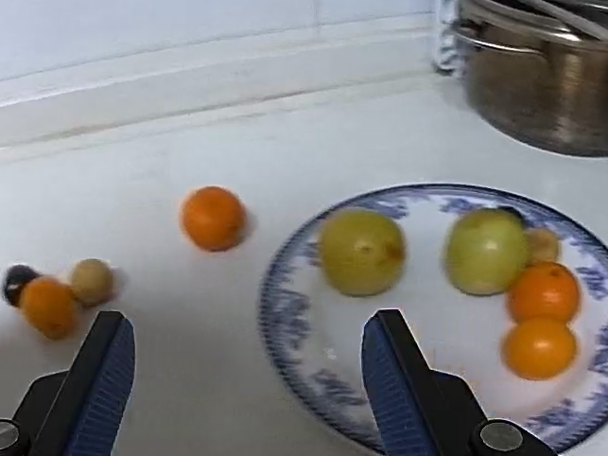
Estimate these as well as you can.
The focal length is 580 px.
Input: From the camera's point of view, is the blue-and-white plate or the single orange farther away?
1. the blue-and-white plate
2. the single orange
Output: 2.
Input: How wide is the single orange, so I know how far to open the claw?
1. 4.4 centimetres
2. 8.7 centimetres
Output: 1.
Input: What's the depth to the dark fruit seen at column 18, row 281?
1. 68.0 centimetres
2. 15.0 centimetres
3. 31.9 centimetres
Output: 3.
Input: What distance separates the small tan fruit seen at column 91, row 279 from the camera?
1. 67.9 centimetres
2. 31.9 centimetres
Output: 2.
